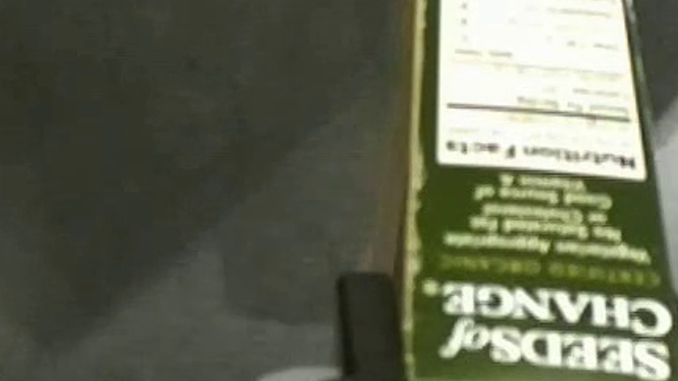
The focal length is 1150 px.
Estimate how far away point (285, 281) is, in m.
0.397
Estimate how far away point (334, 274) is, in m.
0.394
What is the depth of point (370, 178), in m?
0.385
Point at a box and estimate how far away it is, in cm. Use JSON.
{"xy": [545, 361], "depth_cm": 14.0}
